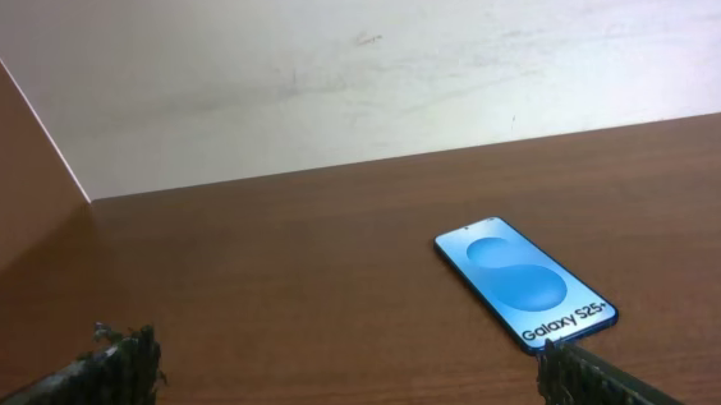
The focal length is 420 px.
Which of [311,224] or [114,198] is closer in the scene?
[311,224]

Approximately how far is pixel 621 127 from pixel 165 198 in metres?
0.683

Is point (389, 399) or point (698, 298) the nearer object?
point (389, 399)

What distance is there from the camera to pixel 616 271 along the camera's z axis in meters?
0.340

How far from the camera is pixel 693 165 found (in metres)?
0.458

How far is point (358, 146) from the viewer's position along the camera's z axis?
62.4cm

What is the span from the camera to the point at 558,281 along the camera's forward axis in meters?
0.330

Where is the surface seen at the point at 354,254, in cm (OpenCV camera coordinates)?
(-0.6, 5.4, 42.9)

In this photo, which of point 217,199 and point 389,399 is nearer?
point 389,399

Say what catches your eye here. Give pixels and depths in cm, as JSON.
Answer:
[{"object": "pale wall", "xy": [357, 60], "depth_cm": 56.5}]

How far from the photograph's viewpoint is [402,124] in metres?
0.602

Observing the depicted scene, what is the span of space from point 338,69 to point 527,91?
258 mm

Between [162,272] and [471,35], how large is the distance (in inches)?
18.69

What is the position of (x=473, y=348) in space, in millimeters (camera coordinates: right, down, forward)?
(82, 106, 300)

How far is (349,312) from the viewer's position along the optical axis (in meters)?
0.356

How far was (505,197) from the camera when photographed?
473 millimetres

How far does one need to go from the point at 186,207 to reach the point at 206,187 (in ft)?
0.212

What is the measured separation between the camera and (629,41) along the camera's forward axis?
523mm
